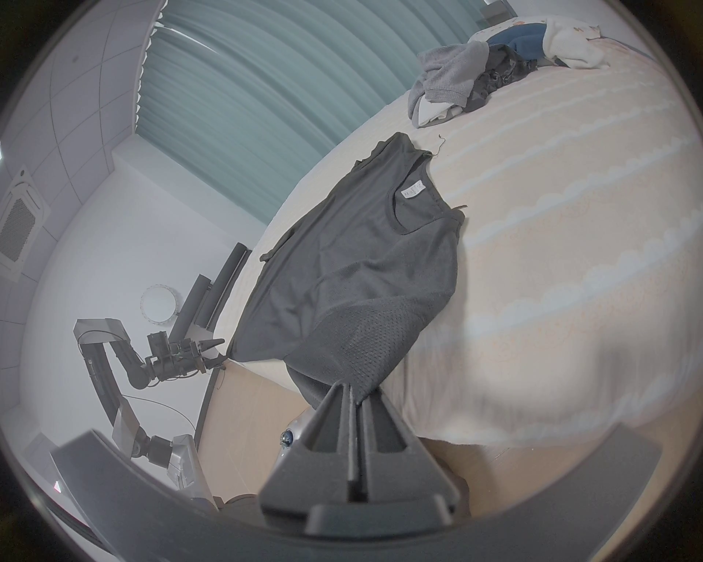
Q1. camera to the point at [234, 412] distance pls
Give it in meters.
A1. 1.292 meters

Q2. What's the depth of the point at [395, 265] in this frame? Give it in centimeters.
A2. 18.0 centimeters

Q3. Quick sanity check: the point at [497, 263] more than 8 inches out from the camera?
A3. No

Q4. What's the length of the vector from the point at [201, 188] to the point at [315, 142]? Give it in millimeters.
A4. 1730 millimeters

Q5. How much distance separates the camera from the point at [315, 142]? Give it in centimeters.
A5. 146.7 centimeters

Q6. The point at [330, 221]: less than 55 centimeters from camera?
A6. Yes

